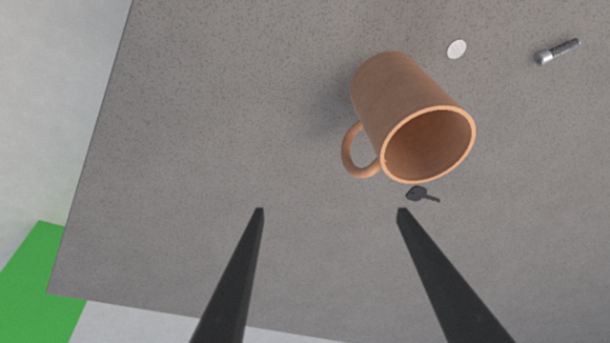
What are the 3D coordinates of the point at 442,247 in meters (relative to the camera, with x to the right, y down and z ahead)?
(0.247, 0.136, 0.538)

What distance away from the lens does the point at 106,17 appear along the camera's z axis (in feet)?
2.714

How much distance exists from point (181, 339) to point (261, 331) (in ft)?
1.912

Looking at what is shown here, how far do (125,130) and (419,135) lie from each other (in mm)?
307

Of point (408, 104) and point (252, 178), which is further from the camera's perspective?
point (252, 178)

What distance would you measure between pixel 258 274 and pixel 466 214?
36.4 centimetres

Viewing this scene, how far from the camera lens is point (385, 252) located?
0.529m

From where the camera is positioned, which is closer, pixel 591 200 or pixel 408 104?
pixel 408 104

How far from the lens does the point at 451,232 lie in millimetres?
510

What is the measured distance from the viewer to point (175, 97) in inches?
11.97

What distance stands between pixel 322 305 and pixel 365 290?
98 millimetres

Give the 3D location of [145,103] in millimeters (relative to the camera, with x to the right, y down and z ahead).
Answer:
(-162, -69, 305)

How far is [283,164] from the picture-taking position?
1.231 feet

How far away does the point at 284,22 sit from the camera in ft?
0.883

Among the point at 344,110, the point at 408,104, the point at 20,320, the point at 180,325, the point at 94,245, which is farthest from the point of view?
the point at 180,325

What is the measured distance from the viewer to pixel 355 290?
1.992ft

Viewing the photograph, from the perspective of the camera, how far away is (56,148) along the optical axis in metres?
1.072
